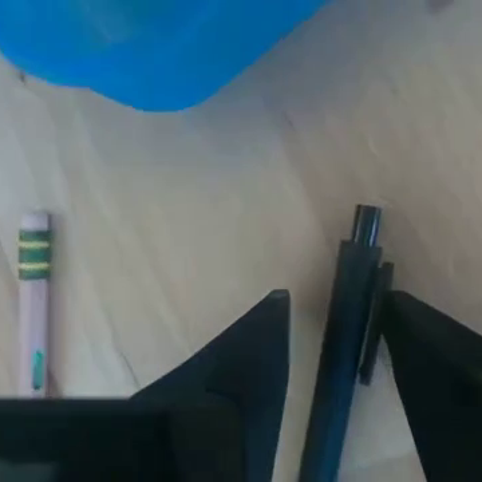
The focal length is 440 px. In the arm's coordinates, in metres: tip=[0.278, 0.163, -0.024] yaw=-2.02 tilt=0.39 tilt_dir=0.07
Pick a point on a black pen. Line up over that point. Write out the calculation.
Black pen: at (344, 322)
Spot straight below the gripper: (346, 315)
Offset right in the picture ≈ 0.001 m
Offset up in the picture ≈ 0.000 m
Picture right, in the arm's axes = (cos(yaw), sin(yaw)) = (cos(-2.02), sin(-2.02)) = (-0.434, -0.901)
Picture up, in the arm's axes = (-sin(yaw), cos(yaw)) = (0.901, -0.434)
Move = offset right · picture right + offset up · picture up = 0.001 · (-0.434, -0.901) + 0.000 · (0.901, -0.434) = (0.000, -0.001) m
New position = tip + move = (0.278, 0.163) + (0.000, -0.001) = (0.278, 0.162) m
Distance to move = √(0.000² + (-0.001)²) = 0.001 m
Lined up already (within 0.02 m)? 0.001 < 0.02, so yes
